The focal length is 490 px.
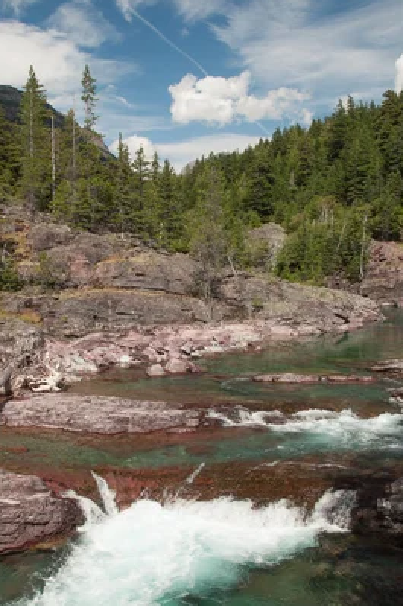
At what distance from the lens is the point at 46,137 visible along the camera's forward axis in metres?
77.7

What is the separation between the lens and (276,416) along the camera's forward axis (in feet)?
74.8

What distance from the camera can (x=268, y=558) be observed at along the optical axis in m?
12.7

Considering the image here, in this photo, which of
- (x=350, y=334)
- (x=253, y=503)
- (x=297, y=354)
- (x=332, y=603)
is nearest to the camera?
(x=332, y=603)

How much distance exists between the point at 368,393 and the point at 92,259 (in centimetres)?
4098

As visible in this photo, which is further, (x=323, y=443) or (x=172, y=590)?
(x=323, y=443)

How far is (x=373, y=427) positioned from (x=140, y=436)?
10161mm

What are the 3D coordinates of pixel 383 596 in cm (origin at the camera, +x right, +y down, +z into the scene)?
(412, 664, 1094)

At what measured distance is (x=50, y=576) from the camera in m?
11.6

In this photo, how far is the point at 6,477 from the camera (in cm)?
1407

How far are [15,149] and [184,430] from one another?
6463 centimetres

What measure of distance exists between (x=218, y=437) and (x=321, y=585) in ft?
29.2

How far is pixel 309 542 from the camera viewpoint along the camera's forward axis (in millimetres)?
13308

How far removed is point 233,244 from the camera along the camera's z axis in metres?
71.9

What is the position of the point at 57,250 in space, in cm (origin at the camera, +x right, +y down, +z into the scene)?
(-1772, -637, 5905)

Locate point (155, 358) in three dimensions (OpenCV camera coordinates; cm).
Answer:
(-361, 439, 3787)

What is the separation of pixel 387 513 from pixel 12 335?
35.3m

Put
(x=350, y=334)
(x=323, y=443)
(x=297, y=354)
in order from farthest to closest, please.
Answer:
(x=350, y=334) > (x=297, y=354) > (x=323, y=443)

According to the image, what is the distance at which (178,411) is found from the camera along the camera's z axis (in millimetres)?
21946

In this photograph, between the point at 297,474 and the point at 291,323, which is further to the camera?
the point at 291,323

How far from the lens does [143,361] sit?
37.7 meters

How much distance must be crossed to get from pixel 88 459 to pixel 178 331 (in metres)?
31.9

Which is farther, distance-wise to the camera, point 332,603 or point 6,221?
point 6,221
